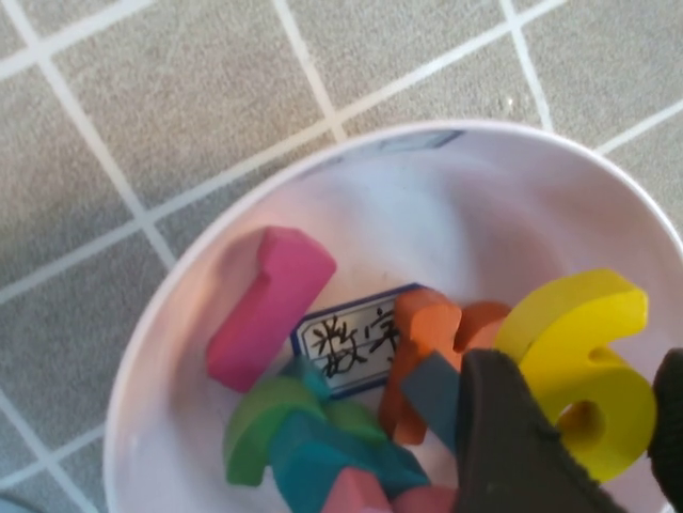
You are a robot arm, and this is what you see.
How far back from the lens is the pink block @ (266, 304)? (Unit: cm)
Roughly 14.2 centimetres.

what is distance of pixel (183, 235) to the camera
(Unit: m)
0.148 metres.

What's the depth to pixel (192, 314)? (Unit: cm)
Estimated at 14.8 centimetres.

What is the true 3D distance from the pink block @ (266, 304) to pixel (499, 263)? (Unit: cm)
Roughly 6.1 centimetres.

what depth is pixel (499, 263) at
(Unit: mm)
164 millimetres or so.

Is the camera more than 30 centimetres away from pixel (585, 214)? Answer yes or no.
no

